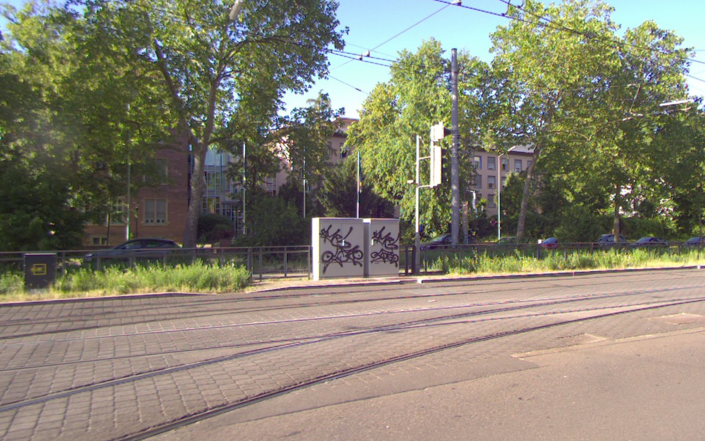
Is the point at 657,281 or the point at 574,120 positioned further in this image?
the point at 574,120

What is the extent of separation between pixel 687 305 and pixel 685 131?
4027cm

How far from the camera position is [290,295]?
11030 mm

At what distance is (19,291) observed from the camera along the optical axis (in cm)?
1060

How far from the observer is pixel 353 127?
235ft

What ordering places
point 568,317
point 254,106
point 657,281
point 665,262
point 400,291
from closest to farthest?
point 568,317
point 400,291
point 657,281
point 665,262
point 254,106

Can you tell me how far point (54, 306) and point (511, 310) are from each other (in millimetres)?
8354

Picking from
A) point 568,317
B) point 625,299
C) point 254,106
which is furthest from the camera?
point 254,106

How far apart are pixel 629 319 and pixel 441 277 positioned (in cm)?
688

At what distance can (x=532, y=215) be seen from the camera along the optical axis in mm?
52375

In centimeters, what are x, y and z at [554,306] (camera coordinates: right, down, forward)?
(370, 151, 903)

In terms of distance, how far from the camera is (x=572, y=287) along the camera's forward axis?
463 inches

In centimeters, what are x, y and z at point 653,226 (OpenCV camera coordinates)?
(3809, 73, 6159)

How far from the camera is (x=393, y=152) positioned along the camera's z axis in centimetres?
4886

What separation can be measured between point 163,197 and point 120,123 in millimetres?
30757

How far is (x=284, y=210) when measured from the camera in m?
23.9

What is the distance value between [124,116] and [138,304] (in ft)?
58.4

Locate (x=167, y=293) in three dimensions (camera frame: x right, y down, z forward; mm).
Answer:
(-4004, 1531, 11274)

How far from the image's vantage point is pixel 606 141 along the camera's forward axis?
1253 inches

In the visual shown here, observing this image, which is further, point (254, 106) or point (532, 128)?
point (532, 128)

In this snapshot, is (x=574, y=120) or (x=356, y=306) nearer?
(x=356, y=306)

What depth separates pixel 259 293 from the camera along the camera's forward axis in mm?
11234

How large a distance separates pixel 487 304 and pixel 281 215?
14984 mm
